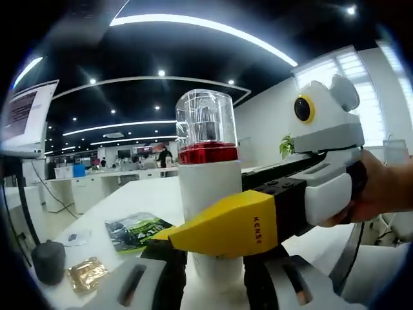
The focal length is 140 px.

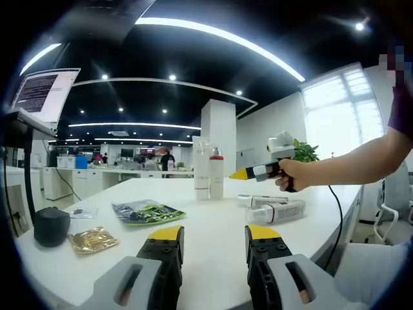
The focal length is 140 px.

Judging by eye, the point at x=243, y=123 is 13 feet from the camera.
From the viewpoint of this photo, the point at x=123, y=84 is 8 feet away.
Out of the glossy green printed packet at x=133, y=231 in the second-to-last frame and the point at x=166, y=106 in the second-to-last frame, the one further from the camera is the point at x=166, y=106 in the second-to-last frame.
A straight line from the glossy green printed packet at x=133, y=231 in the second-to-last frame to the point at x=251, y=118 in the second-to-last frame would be 12 feet long.
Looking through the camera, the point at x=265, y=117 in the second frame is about 11 feet away.
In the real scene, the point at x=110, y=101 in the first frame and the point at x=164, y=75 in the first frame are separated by 6 feet, point to point.
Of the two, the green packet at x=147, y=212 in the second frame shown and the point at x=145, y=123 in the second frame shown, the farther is the point at x=145, y=123 in the second frame shown.
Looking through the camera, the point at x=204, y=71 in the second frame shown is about 7 feet away.
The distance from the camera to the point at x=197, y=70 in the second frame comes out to 7 feet.
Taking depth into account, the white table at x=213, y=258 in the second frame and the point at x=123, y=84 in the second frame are 12 feet apart.
